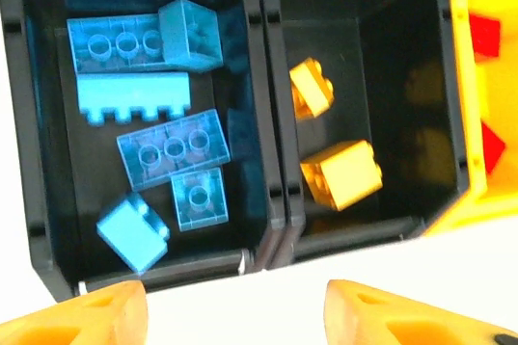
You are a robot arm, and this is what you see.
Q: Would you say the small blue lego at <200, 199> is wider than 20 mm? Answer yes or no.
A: yes
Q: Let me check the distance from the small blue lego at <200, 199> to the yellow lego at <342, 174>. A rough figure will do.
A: 96 mm
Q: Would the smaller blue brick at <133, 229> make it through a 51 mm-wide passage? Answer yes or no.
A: yes
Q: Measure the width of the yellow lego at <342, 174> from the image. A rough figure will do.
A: 49 mm
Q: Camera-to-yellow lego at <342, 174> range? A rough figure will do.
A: 253 mm
